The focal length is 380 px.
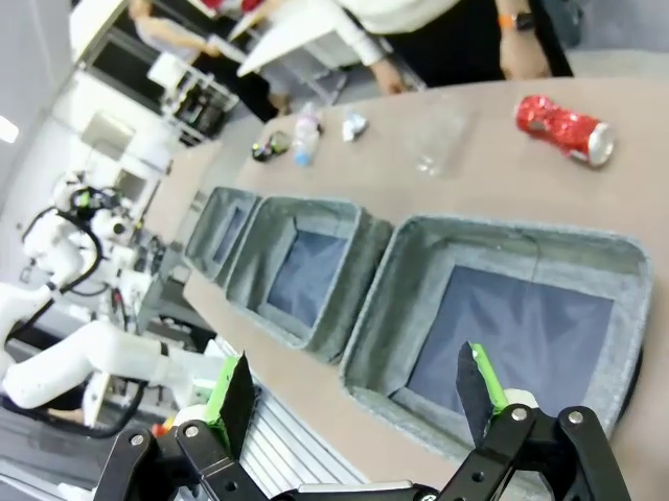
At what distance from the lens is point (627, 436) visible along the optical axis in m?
0.242

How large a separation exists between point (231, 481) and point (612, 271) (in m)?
0.371

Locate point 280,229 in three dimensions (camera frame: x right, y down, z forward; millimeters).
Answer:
(-103, -60, 750)

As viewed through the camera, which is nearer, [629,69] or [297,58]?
[629,69]

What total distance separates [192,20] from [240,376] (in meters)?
6.467

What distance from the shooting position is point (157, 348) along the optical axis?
897mm

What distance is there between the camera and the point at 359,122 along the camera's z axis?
28.44 inches

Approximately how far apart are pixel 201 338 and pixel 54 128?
4410 millimetres

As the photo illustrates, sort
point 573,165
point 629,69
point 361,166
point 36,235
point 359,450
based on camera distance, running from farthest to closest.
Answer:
point 629,69 → point 36,235 → point 361,166 → point 359,450 → point 573,165

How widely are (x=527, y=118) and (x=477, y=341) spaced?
10.87 inches

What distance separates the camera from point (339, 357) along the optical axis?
0.534 m

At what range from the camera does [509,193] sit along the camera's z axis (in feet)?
1.455

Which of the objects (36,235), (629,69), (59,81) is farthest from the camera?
(59,81)

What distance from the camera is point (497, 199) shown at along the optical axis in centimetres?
45.5

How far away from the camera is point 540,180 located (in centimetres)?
41.6

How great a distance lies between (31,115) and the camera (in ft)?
11.845

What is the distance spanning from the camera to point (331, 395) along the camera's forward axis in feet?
1.726

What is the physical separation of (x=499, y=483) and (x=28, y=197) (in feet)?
20.009

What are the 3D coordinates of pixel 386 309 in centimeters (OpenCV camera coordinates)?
(6.3, 5.9, 44.5)

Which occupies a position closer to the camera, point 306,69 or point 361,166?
point 361,166

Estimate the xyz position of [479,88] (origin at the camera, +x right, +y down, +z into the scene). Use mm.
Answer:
(238, -279, 550)

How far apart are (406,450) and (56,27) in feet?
15.308

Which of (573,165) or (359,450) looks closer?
(573,165)
